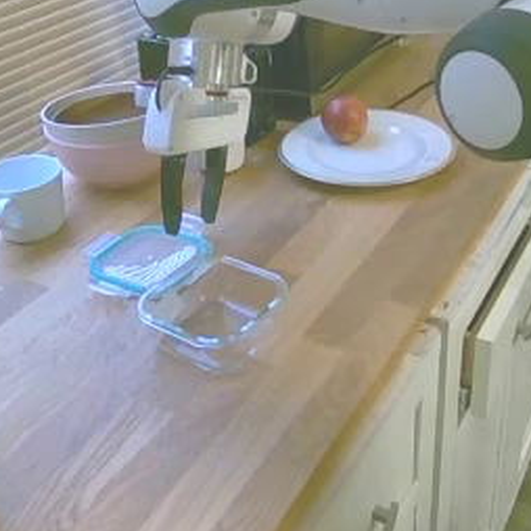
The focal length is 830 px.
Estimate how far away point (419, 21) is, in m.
0.663
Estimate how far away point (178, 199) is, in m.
0.953
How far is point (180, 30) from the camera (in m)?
0.818
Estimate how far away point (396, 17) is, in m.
0.668
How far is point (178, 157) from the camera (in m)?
0.938
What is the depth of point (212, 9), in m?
0.764
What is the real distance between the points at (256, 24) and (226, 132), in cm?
19.7
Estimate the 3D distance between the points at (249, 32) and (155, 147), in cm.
16.2
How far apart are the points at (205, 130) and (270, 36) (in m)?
0.151
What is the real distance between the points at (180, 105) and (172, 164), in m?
0.072
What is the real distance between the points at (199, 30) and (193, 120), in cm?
13.9
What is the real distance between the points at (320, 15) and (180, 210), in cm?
34.0
